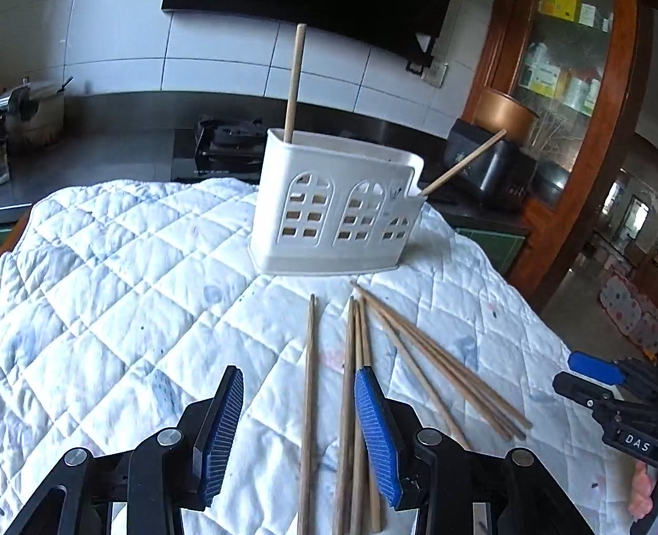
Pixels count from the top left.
Quick one: depth of the single chopstick at (308,416)? Answer in mm. Roughly is fine. Answer: 218
What's the depth of the quilted cloth at (111,294) in this frame? Answer in mm. Roughly is fine. Answer: 258
How far back from the lens is the white holder at (337,204)? Answer in mm. Roughly is fine. Answer: 323
